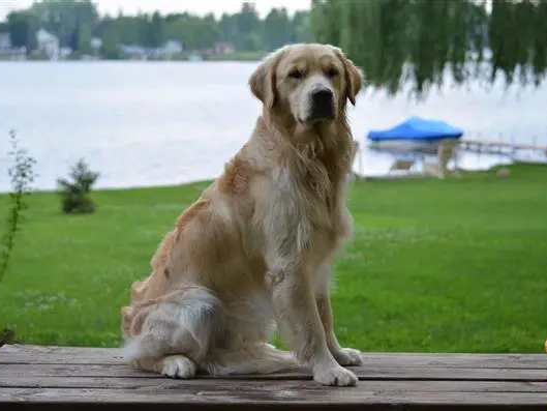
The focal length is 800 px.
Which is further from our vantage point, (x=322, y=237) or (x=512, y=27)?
(x=512, y=27)

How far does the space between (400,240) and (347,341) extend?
383 centimetres

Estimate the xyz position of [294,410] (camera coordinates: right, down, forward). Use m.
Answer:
(0.06, 0.57, 2.24)

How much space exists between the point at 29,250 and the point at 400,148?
13.2 m

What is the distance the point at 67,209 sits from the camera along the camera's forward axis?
38.3 ft

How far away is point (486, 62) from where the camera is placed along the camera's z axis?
7.99 metres

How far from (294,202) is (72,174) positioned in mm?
10215

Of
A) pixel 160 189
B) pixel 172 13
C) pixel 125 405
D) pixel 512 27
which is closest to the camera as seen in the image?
pixel 125 405

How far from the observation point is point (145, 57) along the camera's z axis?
1248cm

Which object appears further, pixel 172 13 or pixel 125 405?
pixel 172 13

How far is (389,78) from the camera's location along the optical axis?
27.6ft

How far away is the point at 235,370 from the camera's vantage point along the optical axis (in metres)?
2.61

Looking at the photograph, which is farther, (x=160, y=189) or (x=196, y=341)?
(x=160, y=189)

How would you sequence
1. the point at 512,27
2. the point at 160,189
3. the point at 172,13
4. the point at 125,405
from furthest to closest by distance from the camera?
the point at 160,189 → the point at 172,13 → the point at 512,27 → the point at 125,405

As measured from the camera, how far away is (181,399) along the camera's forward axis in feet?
7.45

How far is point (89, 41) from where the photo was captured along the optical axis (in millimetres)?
11524

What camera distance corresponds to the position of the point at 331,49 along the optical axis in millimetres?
2503

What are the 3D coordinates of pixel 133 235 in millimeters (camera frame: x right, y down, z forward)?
(-1646, 354, 9518)

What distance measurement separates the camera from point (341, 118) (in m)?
2.53

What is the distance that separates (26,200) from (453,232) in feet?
22.2

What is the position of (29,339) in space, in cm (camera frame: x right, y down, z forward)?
(-160, 87, 530)

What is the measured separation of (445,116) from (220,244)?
62.2 ft

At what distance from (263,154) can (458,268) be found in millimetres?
5265
